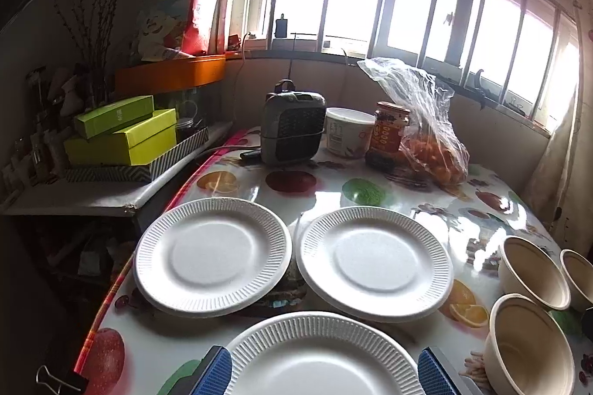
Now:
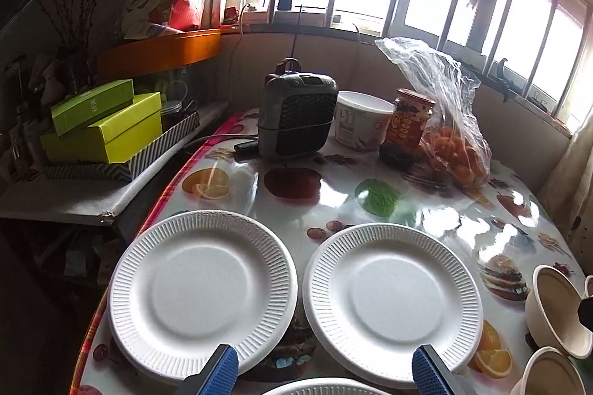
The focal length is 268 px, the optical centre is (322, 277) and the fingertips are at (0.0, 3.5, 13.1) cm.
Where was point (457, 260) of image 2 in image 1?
[429, 232]
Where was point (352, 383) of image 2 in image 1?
[336, 316]
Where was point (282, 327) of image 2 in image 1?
[278, 275]
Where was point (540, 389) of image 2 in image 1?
[519, 340]
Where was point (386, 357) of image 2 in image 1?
[367, 299]
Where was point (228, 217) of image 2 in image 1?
[237, 202]
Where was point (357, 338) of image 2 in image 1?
[342, 286]
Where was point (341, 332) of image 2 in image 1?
[329, 282]
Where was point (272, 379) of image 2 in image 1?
[268, 316]
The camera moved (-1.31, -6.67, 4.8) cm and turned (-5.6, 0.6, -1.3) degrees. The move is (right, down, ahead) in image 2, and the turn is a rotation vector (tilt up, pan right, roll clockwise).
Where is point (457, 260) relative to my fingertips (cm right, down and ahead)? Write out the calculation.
In image 1: (429, 232)
Lens distortion: large, but it mostly cancels out here
Corrected for the turn = (429, 232) rotated by (5.6, -0.6, 1.3) degrees = (429, 207)
Parallax in y = 207 − 260 = -53 px
Pixels from centre = 207 − 277 = -70 px
Depth = (focal length × move down − pixels from centre × move ahead) / parallax = (268 × (-6.67) − (-70) × 4.8) / (-53) = (-1787.56 − (-336)) / (-53) = -1451.56 / (-53) = 27.4 cm
Right of the camera ≈ 15.2 cm
Down from the camera ≈ -1.9 cm
Offset = (right, down, depth) − fingertips = (15.2, -1.9, 27.4) − (0.0, 3.5, 13.1) = (15.2, -5.4, 14.3) cm
Between the fingers? no
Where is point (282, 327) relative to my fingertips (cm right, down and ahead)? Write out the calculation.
In image 1: (278, 275)
Lens distortion: small
Corrected for the turn = (278, 275) rotated by (5.6, -0.6, 1.3) degrees = (275, 248)
Parallax in y = 248 − 327 = -79 px
Pixels from centre = 248 − 277 = -29 px
Depth = (focal length × move down − pixels from centre × move ahead) / parallax = (268 × (-6.67) − (-29) × 4.8) / (-79) = (-1787.56 − (-139.2)) / (-79) = -1648.36 / (-79) = 20.9 cm
Right of the camera = (x − centre x) × depth / focal length = (282 − 322) × 20.9 / 268 = -3.1 cm
Down from the camera = (y − centre y) × depth / focal length = (327 − 277) × 20.9 / 268 = 3.9 cm
Offset = (right, down, depth) − fingertips = (-3.1, 3.9, 20.9) − (0.0, 3.5, 13.1) = (-3.1, 0.4, 7.8) cm
Between the fingers? no
